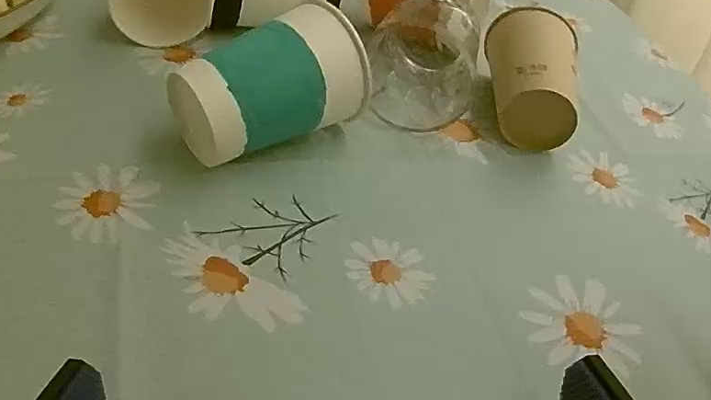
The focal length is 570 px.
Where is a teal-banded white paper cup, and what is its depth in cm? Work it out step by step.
Position in the image: (297, 74)
Opposite edges: (178, 124), (363, 45)
Size in the image = √((363 − 178)² + (124 − 45)²) = 201 px
Actual size ≈ 10.4 cm
Depth = focal length × actual size / size in the image = 570 × 10.4 / 201 = 29.5 cm
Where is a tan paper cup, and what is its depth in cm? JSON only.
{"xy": [531, 49], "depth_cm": 34.0}
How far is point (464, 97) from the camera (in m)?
0.351
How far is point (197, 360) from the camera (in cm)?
21.4
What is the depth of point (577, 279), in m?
0.278
